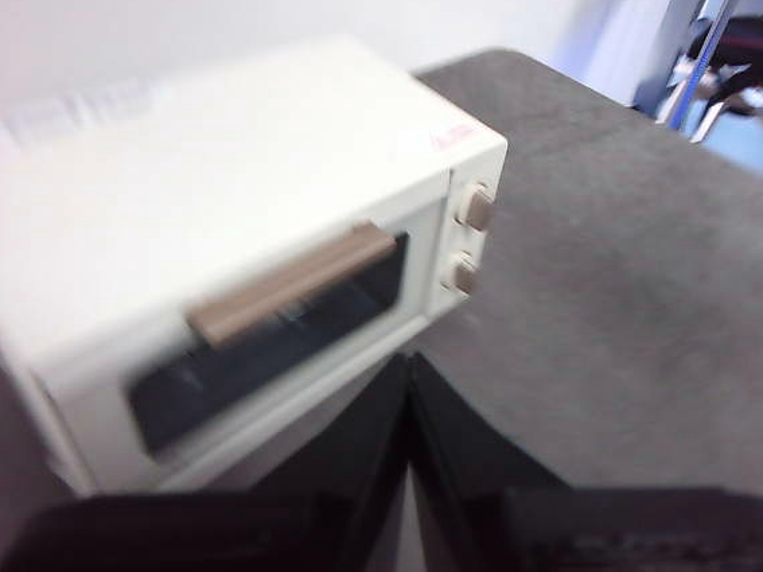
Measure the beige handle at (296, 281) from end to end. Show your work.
Actual span ≈ 13.3 cm
Endpoints: (197, 331), (390, 235)
Apparent span = √((390 − 197)² + (331 − 235)²) = 216 px
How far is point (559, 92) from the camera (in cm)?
101.2
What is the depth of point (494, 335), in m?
0.60
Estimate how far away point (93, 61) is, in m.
0.63
